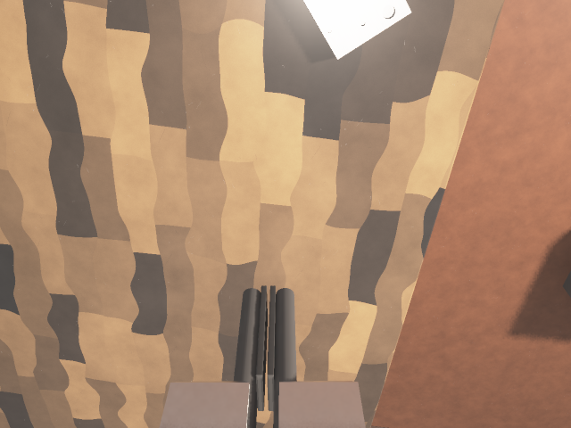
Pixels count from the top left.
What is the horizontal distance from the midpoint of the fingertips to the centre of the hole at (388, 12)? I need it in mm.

79 millimeters.

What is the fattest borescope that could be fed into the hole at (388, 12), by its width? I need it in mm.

12 millimeters.

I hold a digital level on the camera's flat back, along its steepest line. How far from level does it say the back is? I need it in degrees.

31 deg.

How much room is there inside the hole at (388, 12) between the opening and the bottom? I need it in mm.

9 millimeters.

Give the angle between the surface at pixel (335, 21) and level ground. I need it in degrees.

0 deg.

